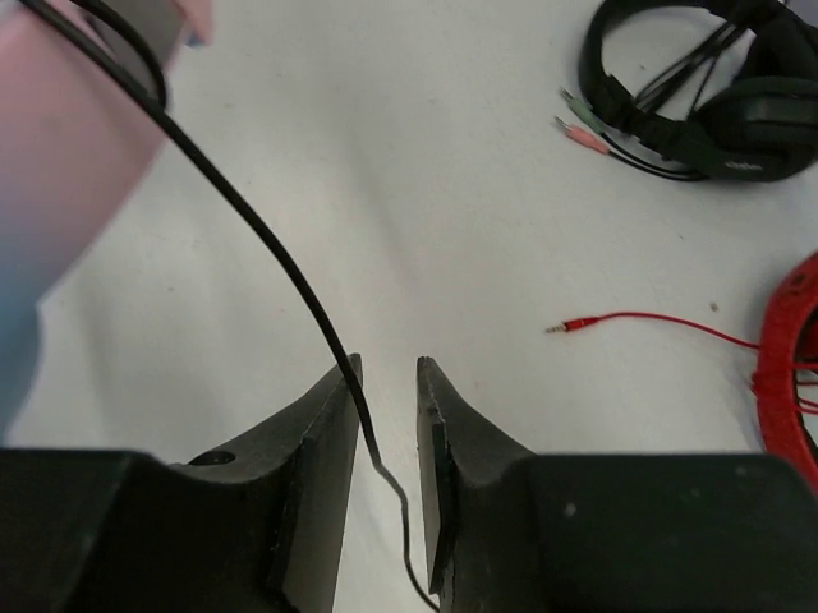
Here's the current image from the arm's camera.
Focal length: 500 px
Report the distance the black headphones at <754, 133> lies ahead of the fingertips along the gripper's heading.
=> 214mm
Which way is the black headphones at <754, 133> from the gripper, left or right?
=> Right
